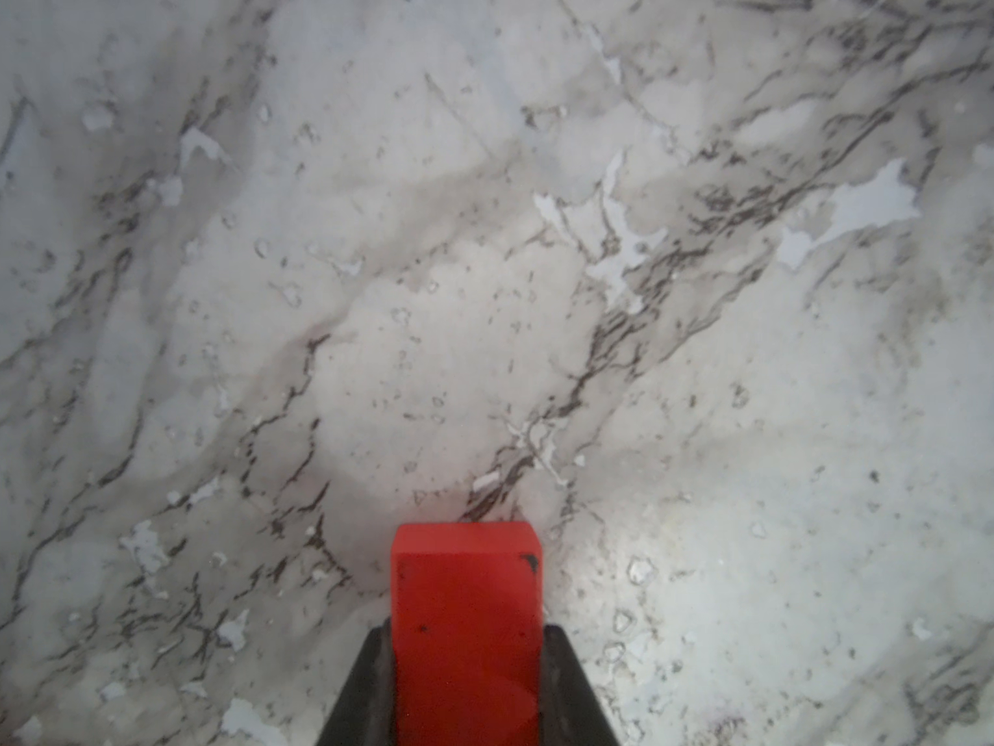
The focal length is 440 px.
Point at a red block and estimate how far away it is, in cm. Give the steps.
Pixel: (467, 570)
Endpoints: (393, 650), (540, 650)
Size in the image = 540 - 393 = 147 px
Actual size ≈ 2.7 cm
Depth = focal length × actual size / size in the image = 440 × 2.7 / 147 = 8.1 cm
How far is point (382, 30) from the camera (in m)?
0.088
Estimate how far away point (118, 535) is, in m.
0.095
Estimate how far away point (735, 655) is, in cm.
10.3
